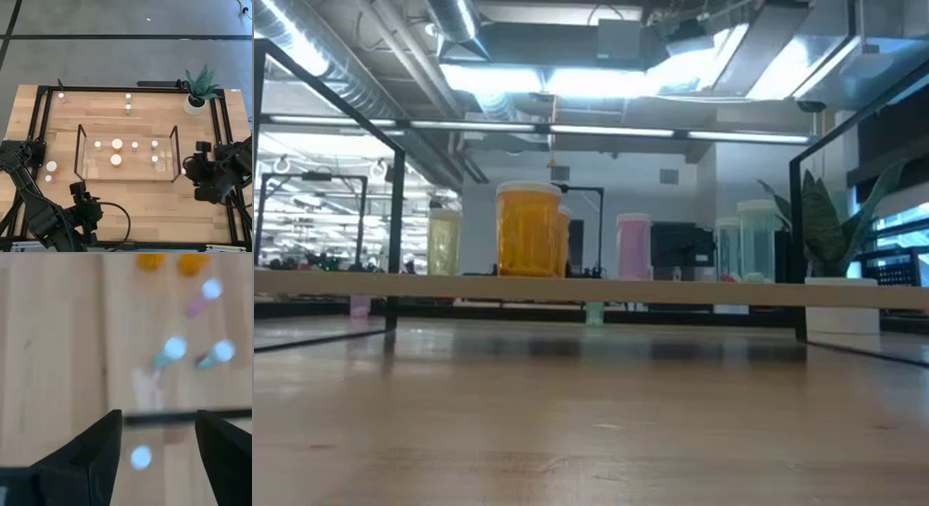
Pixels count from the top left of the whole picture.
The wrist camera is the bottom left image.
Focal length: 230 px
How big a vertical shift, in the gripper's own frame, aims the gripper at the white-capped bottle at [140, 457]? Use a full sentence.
In the tool frame, the up-or-down offset from the tool line to the white-capped bottle at [140, 457] is 0.140 m down.
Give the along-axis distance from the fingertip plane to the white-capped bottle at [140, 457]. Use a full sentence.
In the pointing direction, the distance still to close between the jaws and the white-capped bottle at [140, 457] is 0.139 m.
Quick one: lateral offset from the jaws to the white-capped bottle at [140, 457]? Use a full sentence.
To line the gripper up with the white-capped bottle at [140, 457], it needs to move 0.010 m to the left.
